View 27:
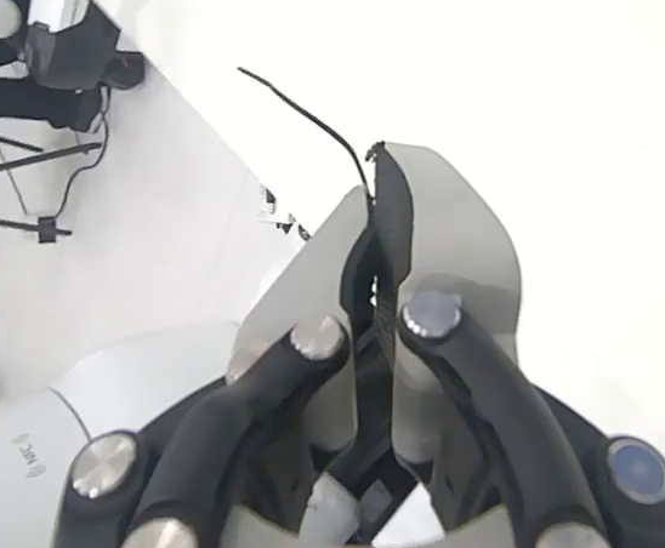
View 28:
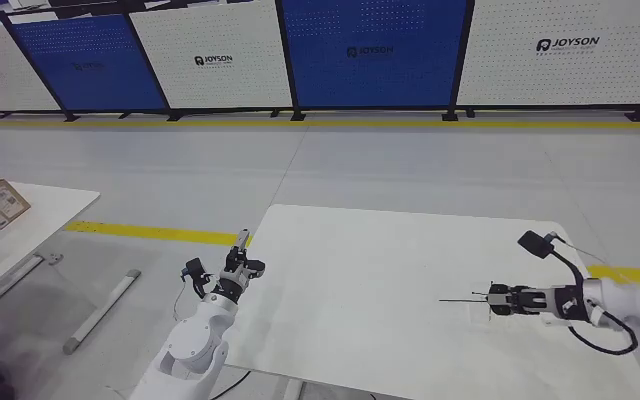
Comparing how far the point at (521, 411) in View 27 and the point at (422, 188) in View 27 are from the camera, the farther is the point at (422, 188) in View 27.
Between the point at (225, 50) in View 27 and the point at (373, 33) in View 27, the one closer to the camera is the point at (373, 33) in View 27.
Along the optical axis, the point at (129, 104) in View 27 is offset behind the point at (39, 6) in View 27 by 62.5 cm.
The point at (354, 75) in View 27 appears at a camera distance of 35.3 cm.
